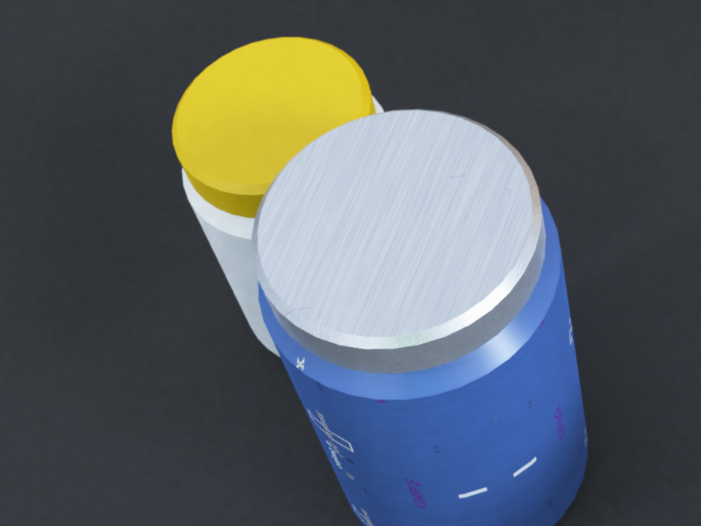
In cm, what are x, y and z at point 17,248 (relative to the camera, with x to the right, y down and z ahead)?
(-12.2, -0.5, 52.1)

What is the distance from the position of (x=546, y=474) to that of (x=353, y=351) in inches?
3.59

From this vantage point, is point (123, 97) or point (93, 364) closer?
point (93, 364)

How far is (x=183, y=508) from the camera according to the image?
0.45 meters

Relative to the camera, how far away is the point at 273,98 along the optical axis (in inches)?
15.89

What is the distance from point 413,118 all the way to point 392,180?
0.76 inches

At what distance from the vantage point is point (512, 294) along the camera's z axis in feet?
1.06

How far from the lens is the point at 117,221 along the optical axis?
0.52m

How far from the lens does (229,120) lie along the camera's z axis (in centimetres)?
40.2

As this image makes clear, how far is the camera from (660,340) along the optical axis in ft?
1.46

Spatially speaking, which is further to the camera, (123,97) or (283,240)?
(123,97)

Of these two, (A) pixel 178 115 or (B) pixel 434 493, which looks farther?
(A) pixel 178 115

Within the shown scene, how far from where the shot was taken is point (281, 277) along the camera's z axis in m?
0.33

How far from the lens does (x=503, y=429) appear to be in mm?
354

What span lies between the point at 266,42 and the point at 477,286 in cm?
13.0

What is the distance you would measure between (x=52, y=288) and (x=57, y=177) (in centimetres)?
5.1

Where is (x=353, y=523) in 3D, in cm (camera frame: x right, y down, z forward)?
(0.1, 7.9, 43.2)

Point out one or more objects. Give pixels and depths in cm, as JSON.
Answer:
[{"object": "jar", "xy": [426, 321], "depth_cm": 31.8}]
